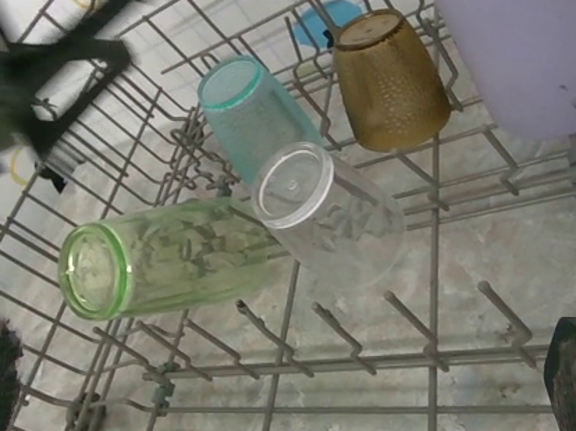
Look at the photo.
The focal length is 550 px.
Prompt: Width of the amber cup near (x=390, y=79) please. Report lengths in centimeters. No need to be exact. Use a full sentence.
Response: The real width of the amber cup near (x=390, y=79) is roughly 7 cm.

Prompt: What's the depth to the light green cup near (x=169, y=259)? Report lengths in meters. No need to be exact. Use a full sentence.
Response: The camera is separated from the light green cup near (x=169, y=259) by 0.36 m.

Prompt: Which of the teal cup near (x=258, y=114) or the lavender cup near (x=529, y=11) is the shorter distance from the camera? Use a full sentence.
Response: Measured from the camera, the closer of the teal cup near (x=258, y=114) and the lavender cup near (x=529, y=11) is the lavender cup.

